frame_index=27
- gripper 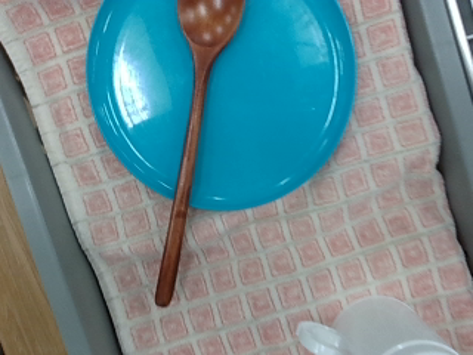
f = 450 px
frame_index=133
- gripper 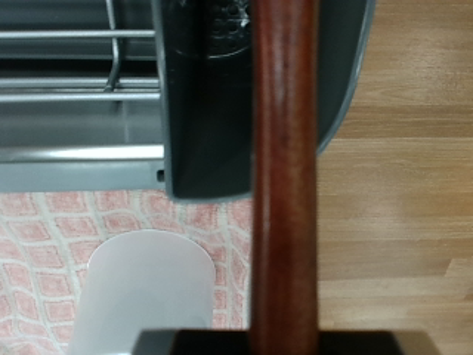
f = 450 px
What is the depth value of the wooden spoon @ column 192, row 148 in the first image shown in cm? 29.8
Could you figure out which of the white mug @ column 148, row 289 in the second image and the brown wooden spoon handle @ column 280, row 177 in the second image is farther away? white mug
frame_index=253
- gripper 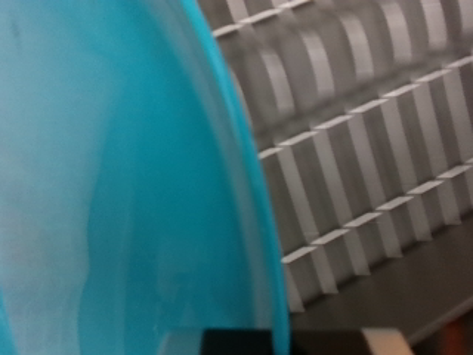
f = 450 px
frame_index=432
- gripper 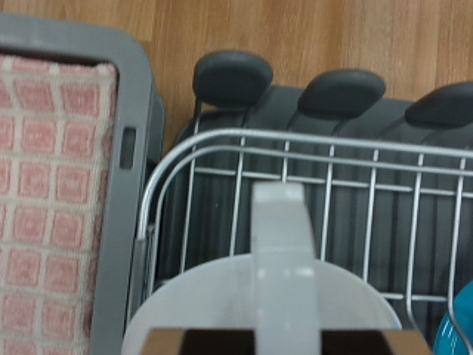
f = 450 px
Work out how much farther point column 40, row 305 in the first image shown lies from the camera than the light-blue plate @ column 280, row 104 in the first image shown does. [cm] 11.0
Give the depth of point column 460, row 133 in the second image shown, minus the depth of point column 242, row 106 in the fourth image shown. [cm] 7.5
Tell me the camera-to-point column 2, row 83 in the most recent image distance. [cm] 21.8
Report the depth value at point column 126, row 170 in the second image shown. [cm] 18.4
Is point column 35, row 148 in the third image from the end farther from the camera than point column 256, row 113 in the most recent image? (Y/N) N
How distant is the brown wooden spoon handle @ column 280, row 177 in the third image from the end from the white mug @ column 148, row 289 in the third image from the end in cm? 15.8
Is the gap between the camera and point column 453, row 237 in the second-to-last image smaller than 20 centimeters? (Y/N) N
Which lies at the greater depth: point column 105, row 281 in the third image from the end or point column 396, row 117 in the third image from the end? point column 396, row 117 in the third image from the end
